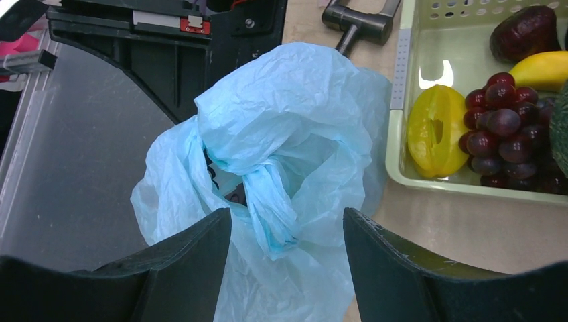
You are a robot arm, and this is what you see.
The banana at 539,73 is out of line with the gripper, and to fix that it must be moved in the image to the left.
Which way the banana at 539,73 moves to reach the light-blue plastic bag at 289,124, left or right in the image: left.
Since the banana at 539,73 won't move, the basket at 444,56 must go to the right in the image to meet it.
